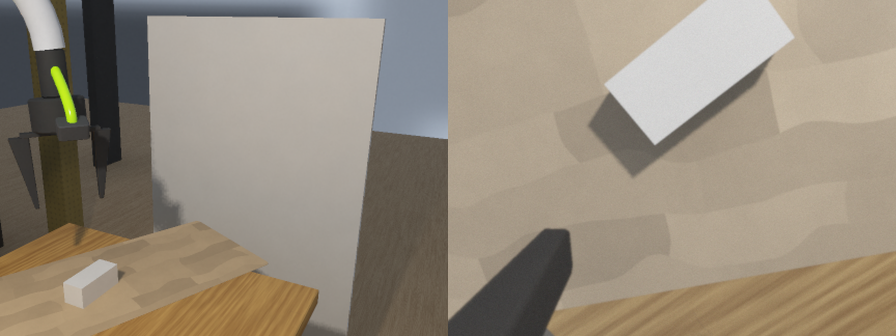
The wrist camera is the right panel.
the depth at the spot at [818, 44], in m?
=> 0.248 m
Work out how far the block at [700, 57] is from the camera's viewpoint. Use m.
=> 0.223 m
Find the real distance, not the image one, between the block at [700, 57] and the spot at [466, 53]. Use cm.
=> 13.1 cm
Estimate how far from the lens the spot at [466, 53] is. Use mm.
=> 270 mm
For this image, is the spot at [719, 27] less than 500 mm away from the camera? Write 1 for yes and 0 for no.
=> 1
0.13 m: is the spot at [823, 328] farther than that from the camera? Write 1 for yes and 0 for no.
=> 1
